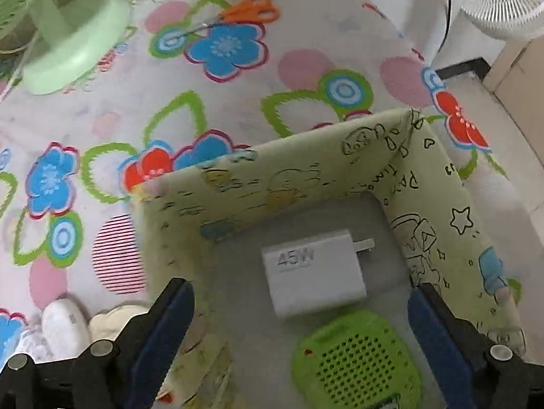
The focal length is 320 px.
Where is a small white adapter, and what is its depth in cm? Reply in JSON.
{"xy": [314, 274], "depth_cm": 18.8}
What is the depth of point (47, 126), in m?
0.269
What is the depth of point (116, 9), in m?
0.306
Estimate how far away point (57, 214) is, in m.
0.237
